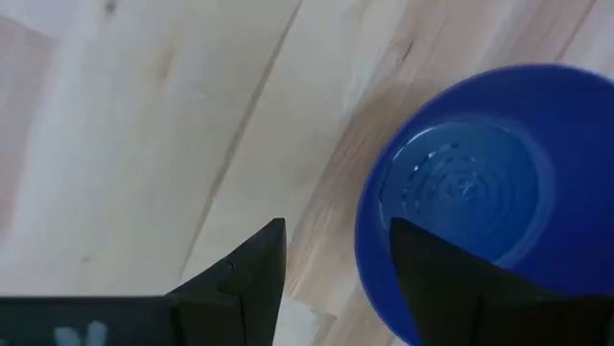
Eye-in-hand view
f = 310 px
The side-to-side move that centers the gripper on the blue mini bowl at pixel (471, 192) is 6.9 cm to the right.
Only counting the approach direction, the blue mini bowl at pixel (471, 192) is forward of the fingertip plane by 4.3 cm.
